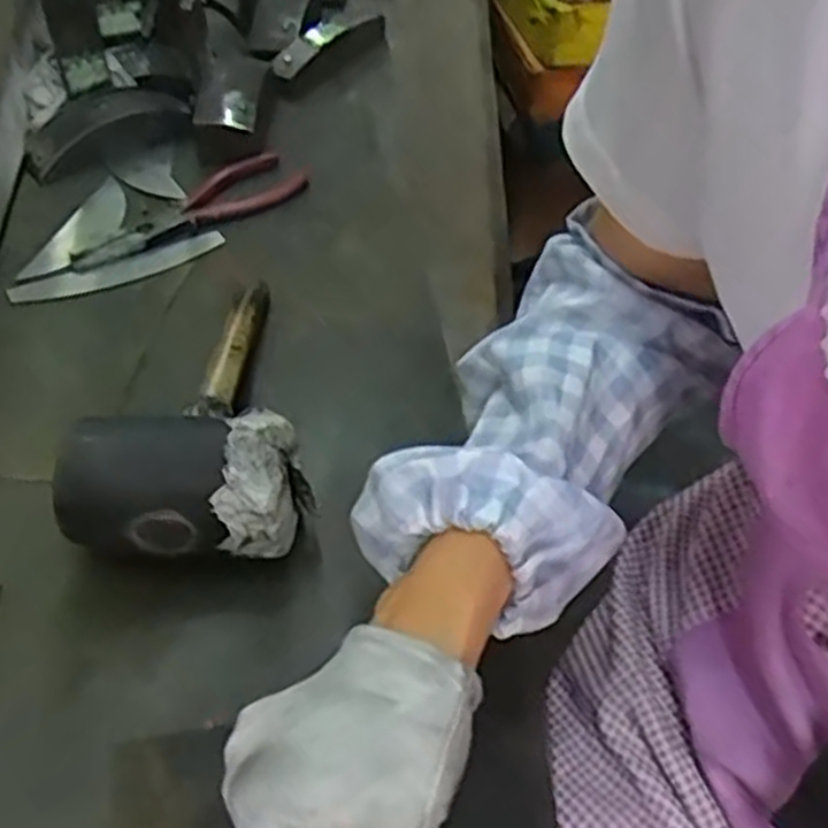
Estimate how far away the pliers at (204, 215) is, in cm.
68.8
